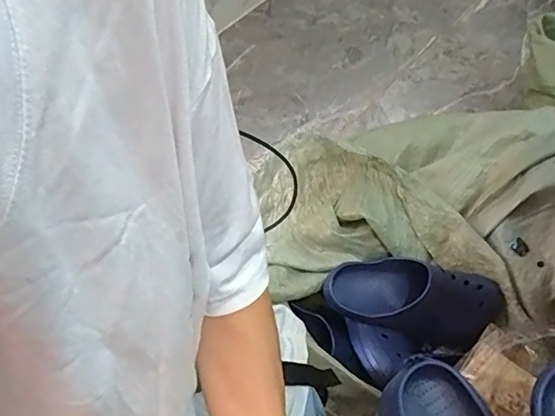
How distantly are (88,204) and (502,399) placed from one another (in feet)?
1.260

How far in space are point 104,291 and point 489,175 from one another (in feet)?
2.882

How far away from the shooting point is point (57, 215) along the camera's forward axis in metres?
0.221

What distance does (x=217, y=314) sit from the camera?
0.383m

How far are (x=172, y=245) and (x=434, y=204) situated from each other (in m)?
0.765

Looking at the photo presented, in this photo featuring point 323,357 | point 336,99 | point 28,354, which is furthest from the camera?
point 336,99

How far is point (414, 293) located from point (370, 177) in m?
0.255

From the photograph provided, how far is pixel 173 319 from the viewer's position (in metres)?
0.301

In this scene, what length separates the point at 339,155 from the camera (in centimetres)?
100.7

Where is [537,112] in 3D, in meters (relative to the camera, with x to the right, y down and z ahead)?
(0.533, -0.195, 0.987)

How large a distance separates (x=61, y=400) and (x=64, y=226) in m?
0.103

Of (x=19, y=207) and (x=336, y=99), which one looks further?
(x=336, y=99)

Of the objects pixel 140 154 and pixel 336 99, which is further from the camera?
pixel 336 99

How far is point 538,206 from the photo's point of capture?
3.021 ft

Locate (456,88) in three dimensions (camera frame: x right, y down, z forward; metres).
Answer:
(0.614, -0.411, 1.667)

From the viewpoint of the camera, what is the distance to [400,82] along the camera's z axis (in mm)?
1683

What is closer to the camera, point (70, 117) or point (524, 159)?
point (70, 117)

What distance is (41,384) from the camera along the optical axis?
25.2cm

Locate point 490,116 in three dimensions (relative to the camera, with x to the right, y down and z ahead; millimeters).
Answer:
(457, -197, 1040)

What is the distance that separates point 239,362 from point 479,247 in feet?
2.220

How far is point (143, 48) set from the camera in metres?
0.225

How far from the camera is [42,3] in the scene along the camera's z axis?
0.648ft

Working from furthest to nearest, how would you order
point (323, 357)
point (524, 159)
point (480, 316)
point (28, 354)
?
point (524, 159)
point (480, 316)
point (323, 357)
point (28, 354)
